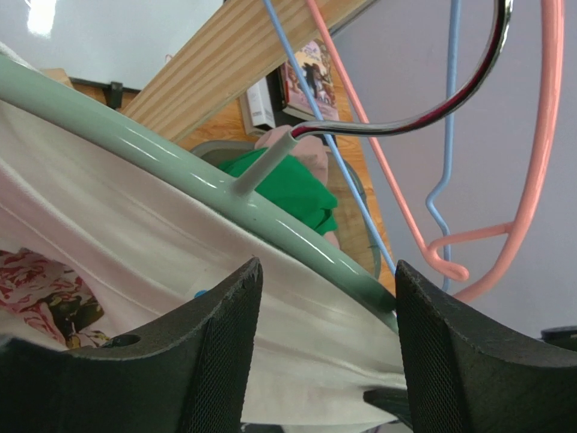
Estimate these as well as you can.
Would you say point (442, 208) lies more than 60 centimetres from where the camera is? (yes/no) Yes.
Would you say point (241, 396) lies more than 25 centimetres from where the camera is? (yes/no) No.
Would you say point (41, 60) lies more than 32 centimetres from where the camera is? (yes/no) Yes.
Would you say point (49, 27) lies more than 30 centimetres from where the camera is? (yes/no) Yes.
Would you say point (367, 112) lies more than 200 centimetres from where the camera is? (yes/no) No.
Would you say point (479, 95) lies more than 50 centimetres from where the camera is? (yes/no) Yes.
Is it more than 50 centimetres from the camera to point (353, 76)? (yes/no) Yes.
